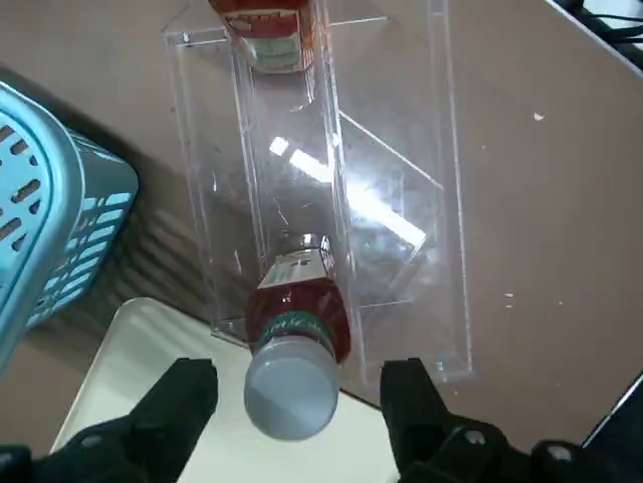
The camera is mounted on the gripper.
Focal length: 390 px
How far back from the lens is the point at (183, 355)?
444 mm
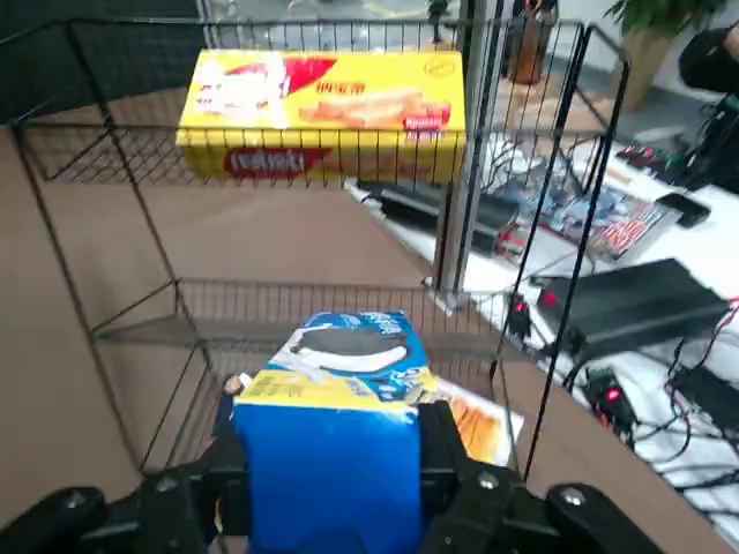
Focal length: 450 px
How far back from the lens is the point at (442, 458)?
113 mm
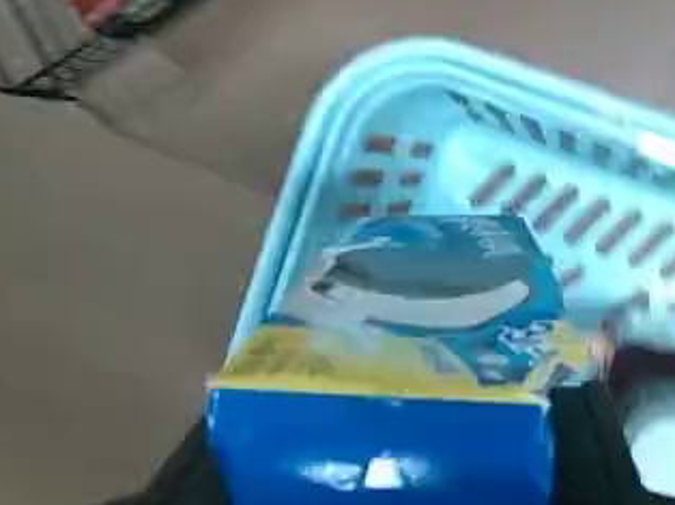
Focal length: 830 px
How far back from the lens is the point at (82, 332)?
645 mm
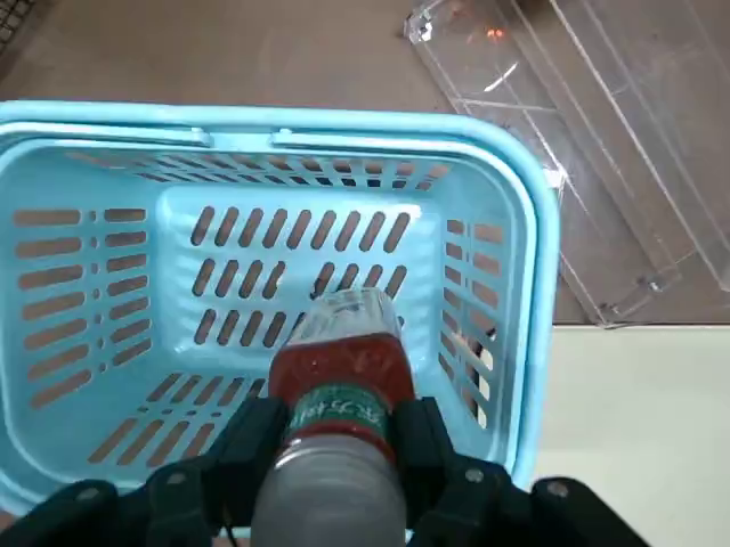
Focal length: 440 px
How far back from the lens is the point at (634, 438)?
424 mm
